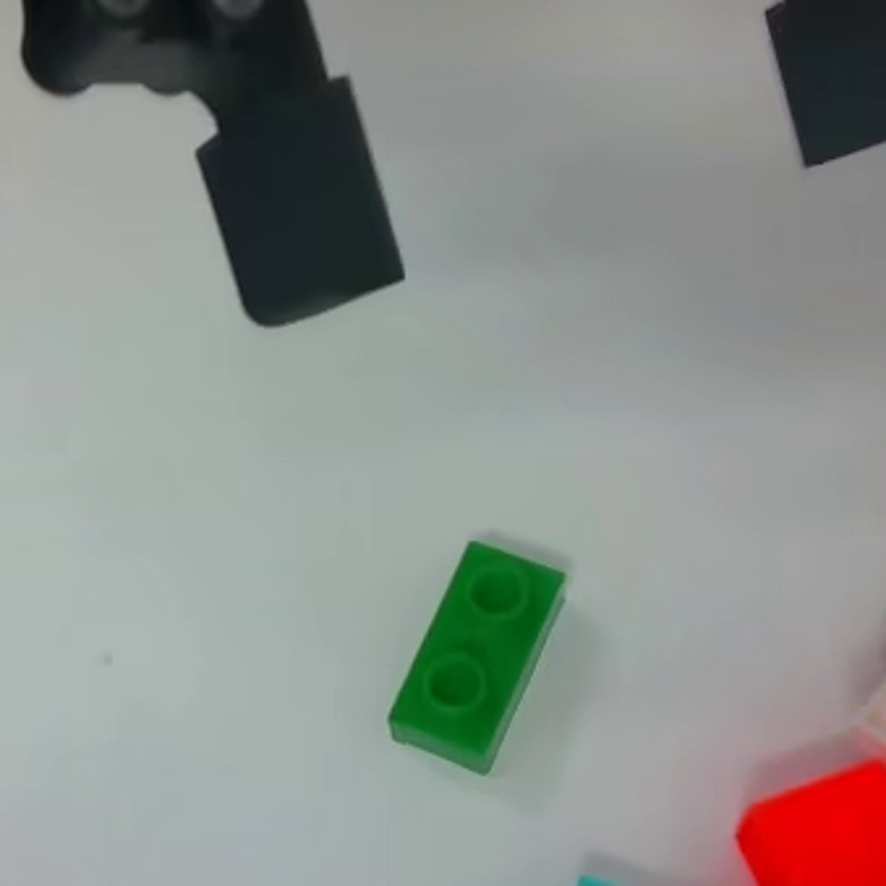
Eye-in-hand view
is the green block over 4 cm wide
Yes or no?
no
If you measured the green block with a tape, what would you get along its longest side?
~3.3 cm
